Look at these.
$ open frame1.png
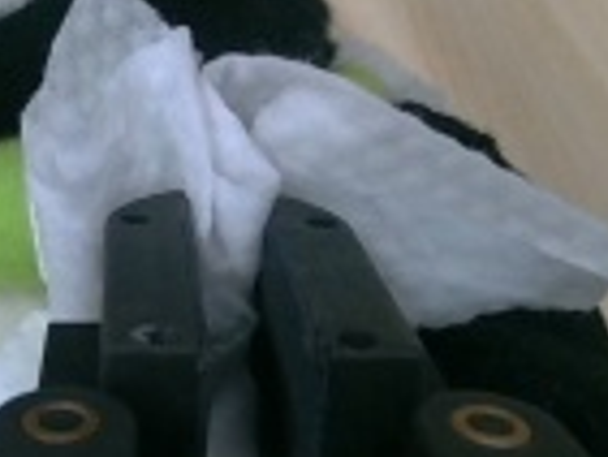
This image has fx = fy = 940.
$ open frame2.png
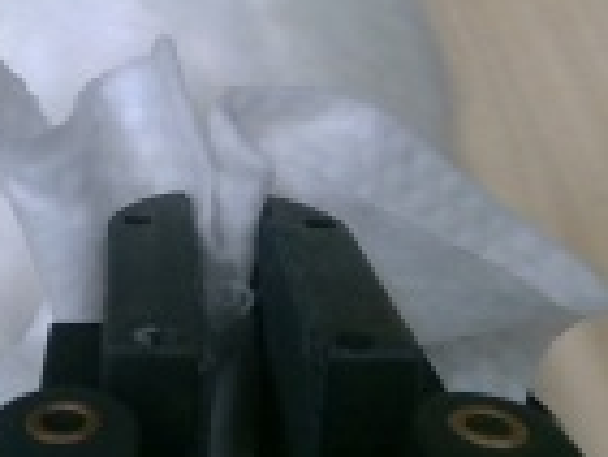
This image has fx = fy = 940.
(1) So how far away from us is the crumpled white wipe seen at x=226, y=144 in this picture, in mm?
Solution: 107 mm
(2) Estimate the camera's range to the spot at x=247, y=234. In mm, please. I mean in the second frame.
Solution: 102 mm
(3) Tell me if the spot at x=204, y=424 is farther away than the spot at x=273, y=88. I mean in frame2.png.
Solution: no
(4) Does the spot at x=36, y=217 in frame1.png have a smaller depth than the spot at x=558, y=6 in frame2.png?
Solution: yes
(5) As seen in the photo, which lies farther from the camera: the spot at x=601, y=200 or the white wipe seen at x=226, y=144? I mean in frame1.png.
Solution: the spot at x=601, y=200
